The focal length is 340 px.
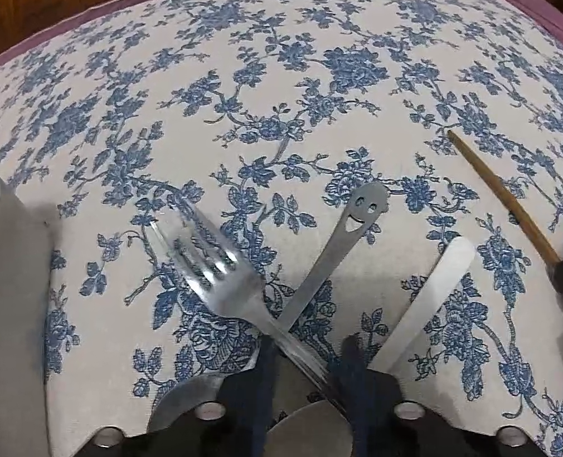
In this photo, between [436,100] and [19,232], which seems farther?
[436,100]

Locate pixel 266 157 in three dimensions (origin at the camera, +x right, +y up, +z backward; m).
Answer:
(-0.009, 0.040, -0.190)

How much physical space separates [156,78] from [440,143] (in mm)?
220

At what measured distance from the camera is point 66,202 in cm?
18.6

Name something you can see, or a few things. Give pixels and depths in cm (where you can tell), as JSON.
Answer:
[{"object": "grey utensil tray", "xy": [9, 306]}, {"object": "steel fork", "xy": [221, 272], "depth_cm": 15.3}, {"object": "white spoon", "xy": [428, 300], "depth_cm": 13.7}, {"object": "blue floral cloth", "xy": [310, 77], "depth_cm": 23.2}, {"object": "smiley-face handle", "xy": [356, 222], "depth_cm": 16.2}]

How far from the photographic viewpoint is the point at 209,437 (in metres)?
0.07

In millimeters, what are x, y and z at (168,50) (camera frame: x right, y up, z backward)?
(-107, 168, -278)

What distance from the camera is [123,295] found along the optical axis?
0.15 metres

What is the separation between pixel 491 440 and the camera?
57mm

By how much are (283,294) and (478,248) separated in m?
0.10

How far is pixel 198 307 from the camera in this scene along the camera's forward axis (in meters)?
0.14

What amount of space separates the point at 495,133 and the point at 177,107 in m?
0.22

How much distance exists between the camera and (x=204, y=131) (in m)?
0.21

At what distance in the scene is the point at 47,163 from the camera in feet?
0.69

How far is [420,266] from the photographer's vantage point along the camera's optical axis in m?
0.15

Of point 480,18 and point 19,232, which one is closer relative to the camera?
point 19,232

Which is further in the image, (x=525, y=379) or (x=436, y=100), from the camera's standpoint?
(x=436, y=100)

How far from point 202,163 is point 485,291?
0.16 metres
